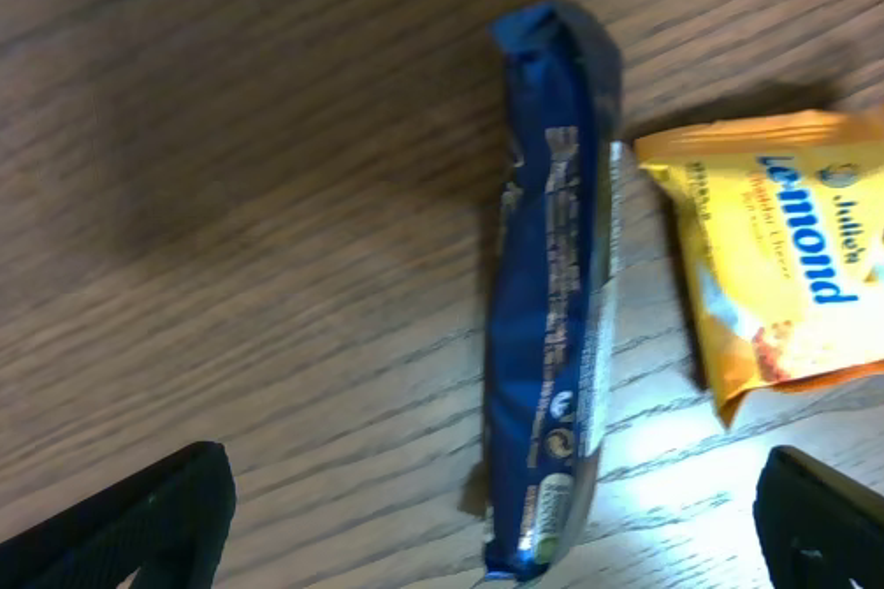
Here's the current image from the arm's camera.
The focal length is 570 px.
Q1. To make the yellow cheese packet @ (819,310)'s bounding box enclose the dark blue snack packet @ (552,292) as well, do you extend it on the right or left side?
A1. left

Q2. Which side of the dark blue snack packet @ (552,292), left or right in the image, would need padding to protect it from a sideways knock against the yellow cheese packet @ (819,310)?
A2. right

